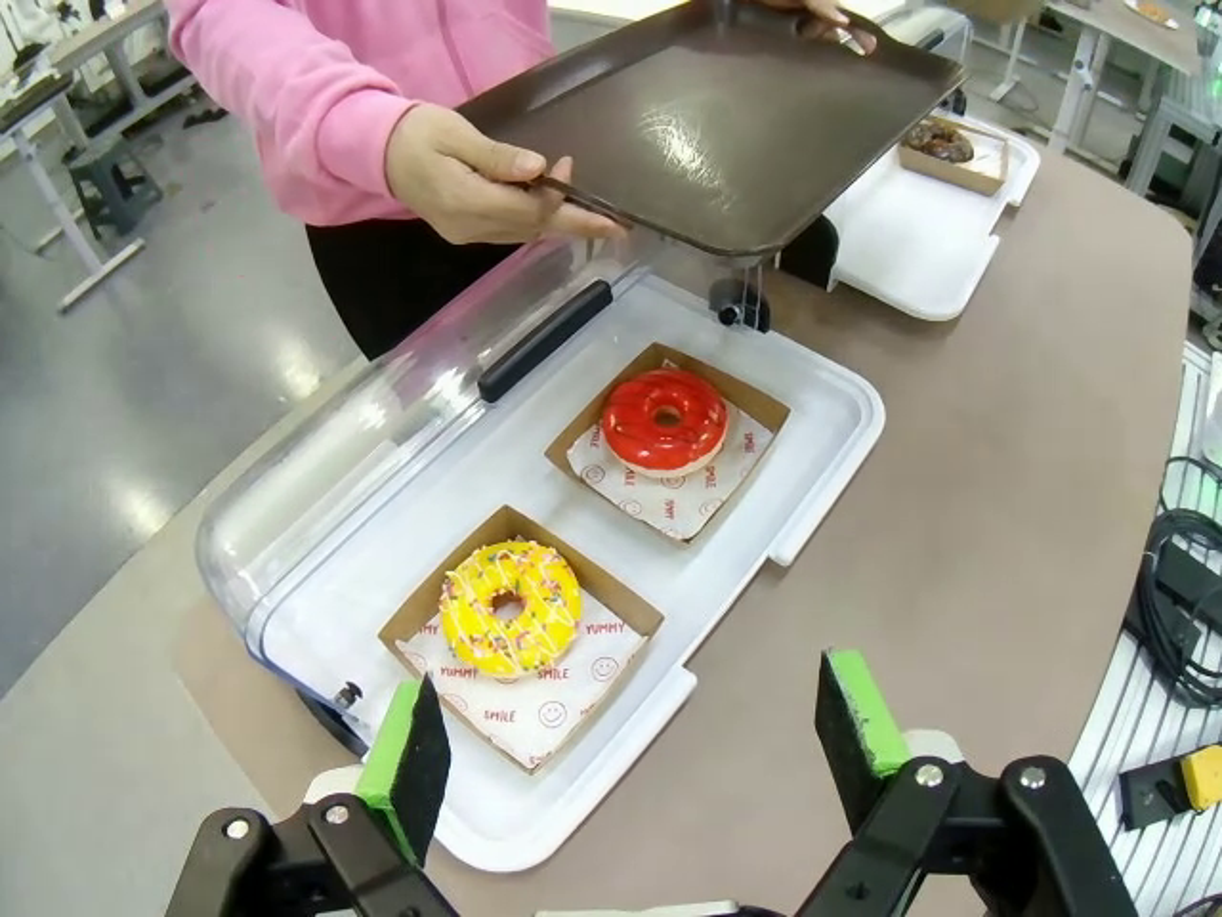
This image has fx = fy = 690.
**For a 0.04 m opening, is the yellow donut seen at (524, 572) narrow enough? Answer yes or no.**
No

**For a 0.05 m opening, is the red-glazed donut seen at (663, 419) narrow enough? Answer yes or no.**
No

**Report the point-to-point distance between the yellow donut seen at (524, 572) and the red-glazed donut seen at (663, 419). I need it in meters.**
0.159 m

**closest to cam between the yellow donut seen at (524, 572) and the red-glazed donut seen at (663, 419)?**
The yellow donut

